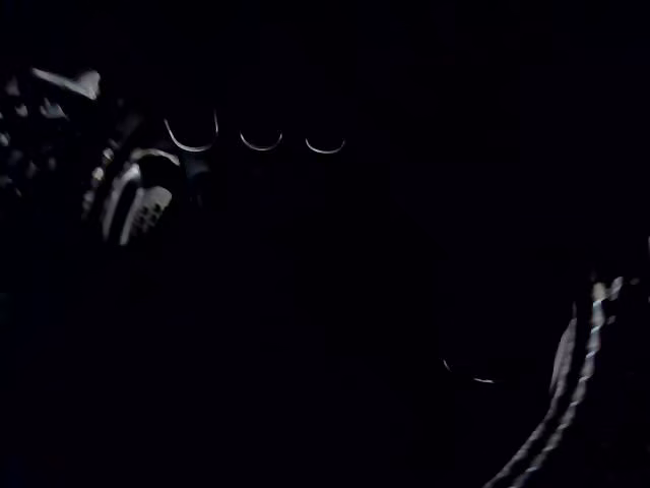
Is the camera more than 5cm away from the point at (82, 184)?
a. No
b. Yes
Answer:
b. Yes
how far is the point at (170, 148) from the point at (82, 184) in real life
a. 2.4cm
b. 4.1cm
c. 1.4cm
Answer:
a. 2.4cm
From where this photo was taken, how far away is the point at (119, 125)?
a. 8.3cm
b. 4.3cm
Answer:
a. 8.3cm
